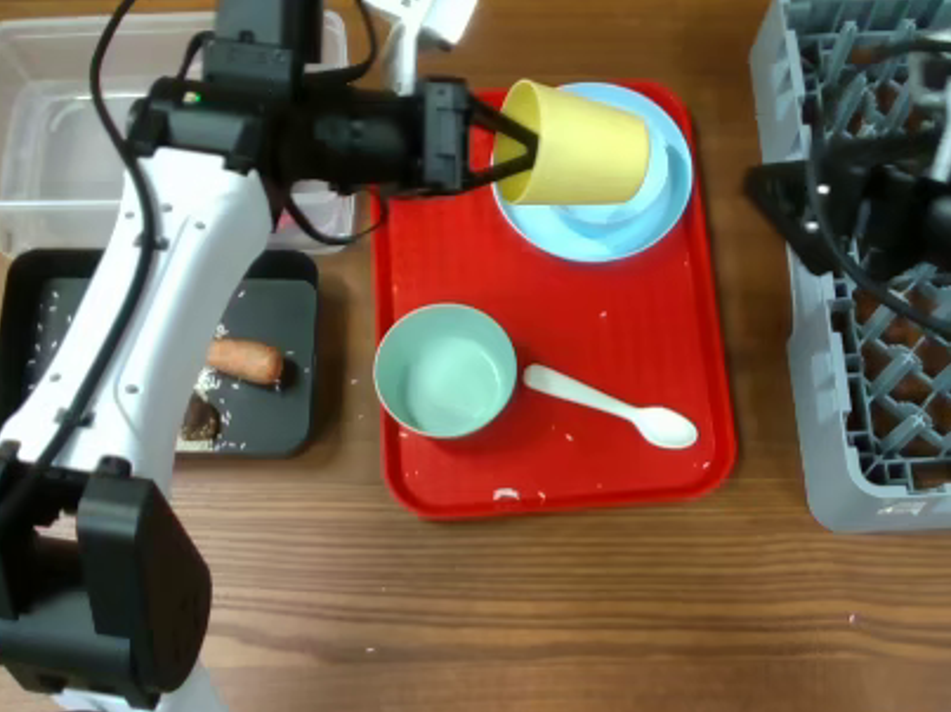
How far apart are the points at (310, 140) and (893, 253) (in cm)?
32.5
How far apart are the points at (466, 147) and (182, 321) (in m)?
0.256
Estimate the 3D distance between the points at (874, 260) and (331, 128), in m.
0.318
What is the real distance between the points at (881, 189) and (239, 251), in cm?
33.9
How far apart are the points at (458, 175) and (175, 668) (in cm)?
33.9
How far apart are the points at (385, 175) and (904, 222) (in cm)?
30.3
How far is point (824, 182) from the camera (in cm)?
58.1
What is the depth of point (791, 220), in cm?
61.8
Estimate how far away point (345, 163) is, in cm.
64.1
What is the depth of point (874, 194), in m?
0.583
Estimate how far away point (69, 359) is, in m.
0.471
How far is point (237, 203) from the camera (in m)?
0.522
